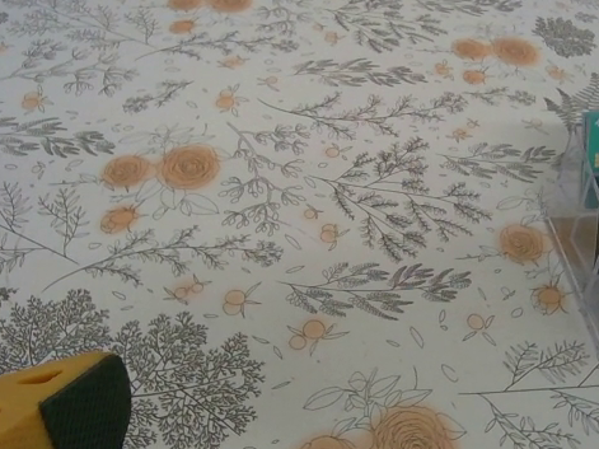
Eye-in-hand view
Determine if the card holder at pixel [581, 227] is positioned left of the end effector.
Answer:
No.
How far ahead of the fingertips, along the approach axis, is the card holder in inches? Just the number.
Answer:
7.2
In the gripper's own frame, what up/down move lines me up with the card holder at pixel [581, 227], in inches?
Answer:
2.8 down
